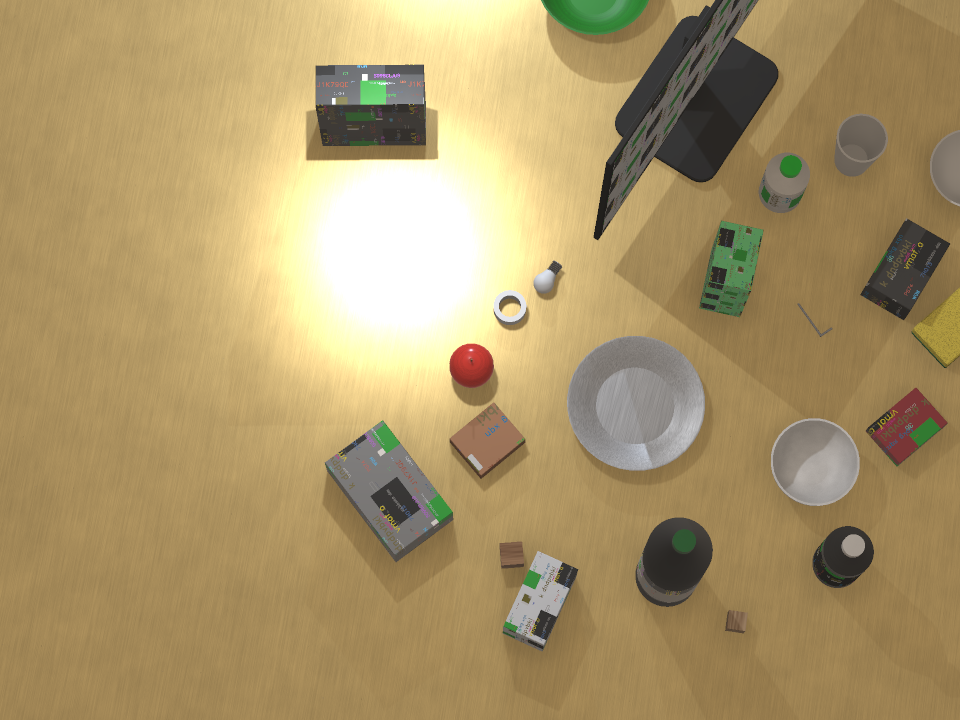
The distance between the lens and the box at (906, 427) is 3.59 m.
Measured from the camera, the bulb at (547, 278) is 3.64 m away.
In the real scene, point (438, 493) and the plate at (636, 403) are separated by 0.32 m, point to point.
Along the camera's viewing axis, point (411, 616) is 3.56 m out.
Point (176, 587) sits 3.57 m from the camera.
Measured point to point, the bulb at (547, 278) and the box at (906, 427) are 0.55 m apart.
Seen from the camera, the plate at (636, 403) lies at a depth of 3.62 m.
